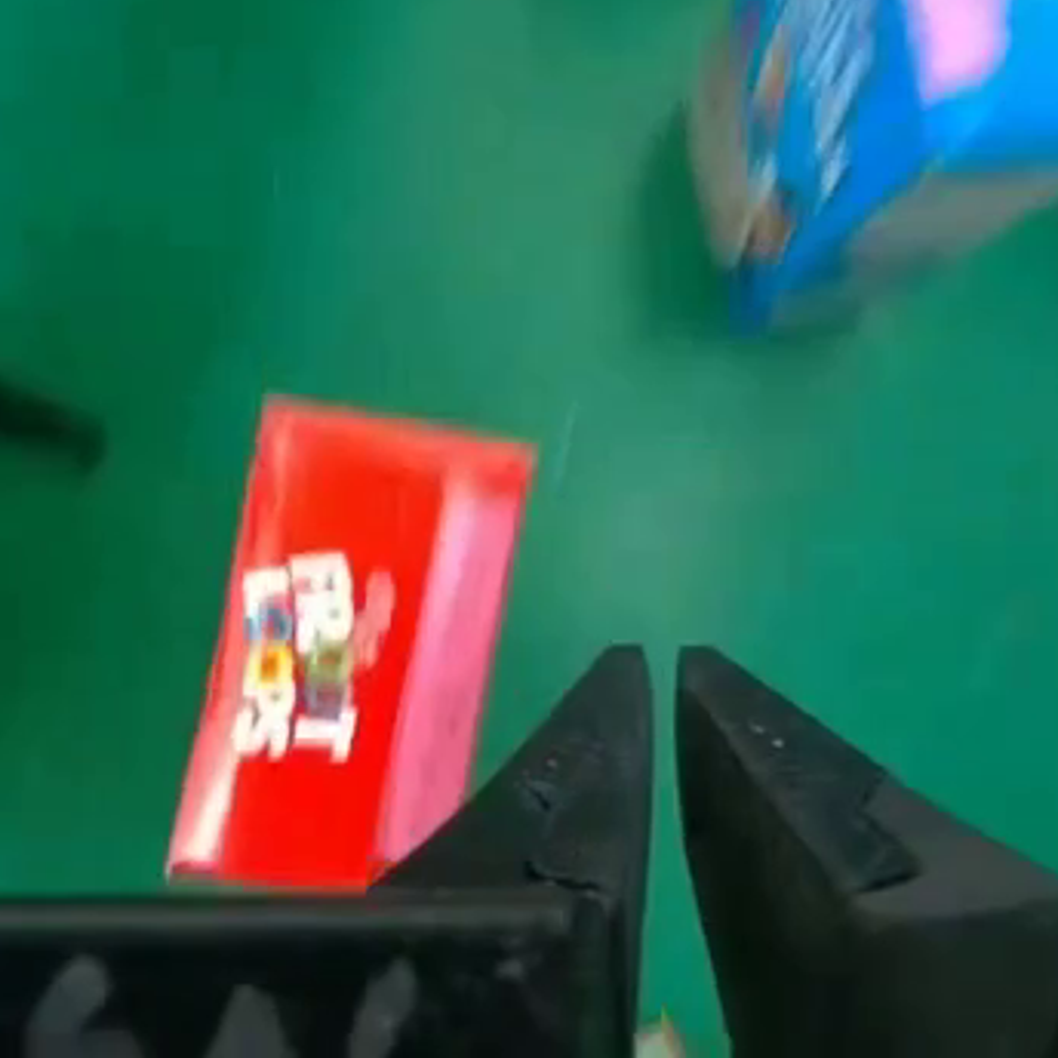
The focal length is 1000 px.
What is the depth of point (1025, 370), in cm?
29.3
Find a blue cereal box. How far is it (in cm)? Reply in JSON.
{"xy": [921, 84], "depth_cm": 16.8}
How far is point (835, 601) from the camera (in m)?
0.283
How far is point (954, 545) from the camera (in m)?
0.288
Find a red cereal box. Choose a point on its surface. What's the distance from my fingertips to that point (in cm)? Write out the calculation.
Where the fingertips would meet: at (664, 688), depth: about 11.0 cm
Red cereal box: at (382, 509), depth: about 15.1 cm
Ahead = object depth - fingertip depth = 15.1 - 11.0 = 4.1 cm
Right of the fingertips: about -3.9 cm
Down from the fingertips: about -2.0 cm
Straight-line distance = sqrt(ahead^2 + right^2 + down^2) = sqrt(4.1^2 + (-3.9)^2 + (-2.0)^2) = 6.0 cm
